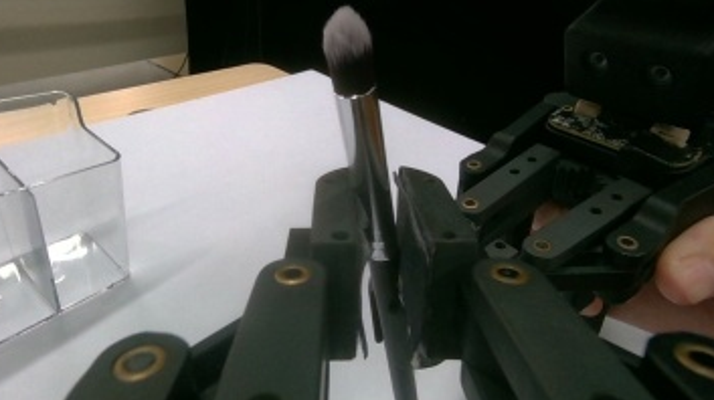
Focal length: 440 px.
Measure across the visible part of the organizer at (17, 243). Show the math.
True size ≈ 12.0 cm
Edges: (17, 97), (17, 334)
Size in the image = 334 − 97 = 237 px
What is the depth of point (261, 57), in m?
1.524
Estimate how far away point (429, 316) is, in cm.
7.6
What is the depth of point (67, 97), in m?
0.237
